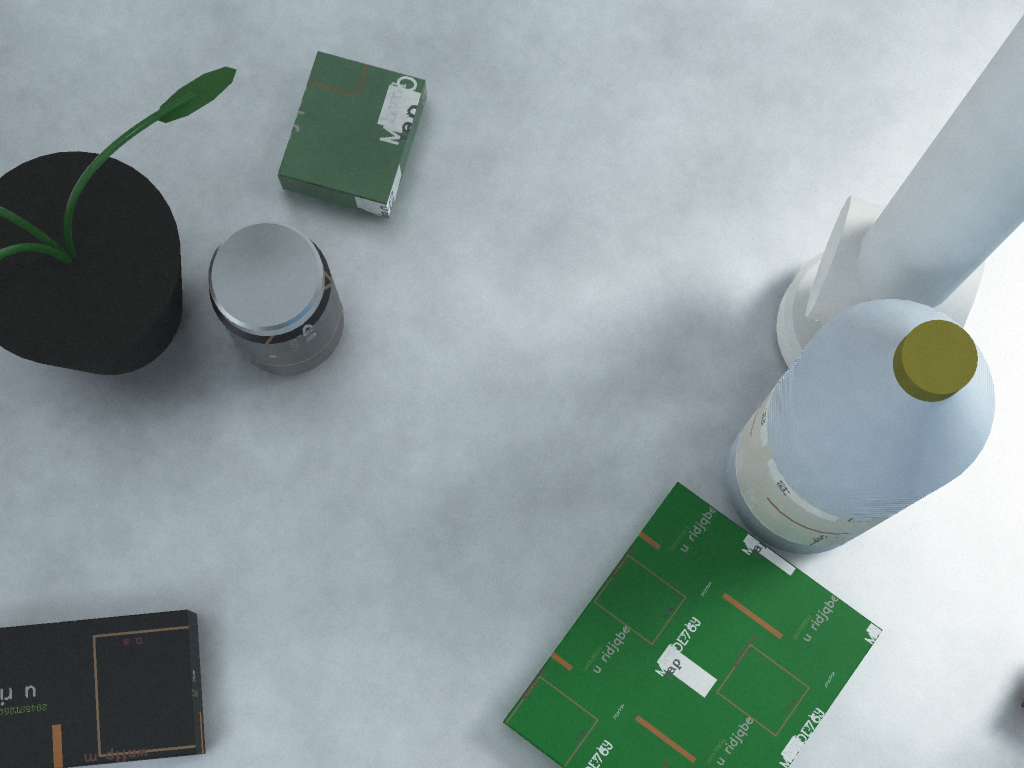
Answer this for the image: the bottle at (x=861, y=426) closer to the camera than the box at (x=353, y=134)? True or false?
True
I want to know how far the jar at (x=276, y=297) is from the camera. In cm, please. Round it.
90 centimeters
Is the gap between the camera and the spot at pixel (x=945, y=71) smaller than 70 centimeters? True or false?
False
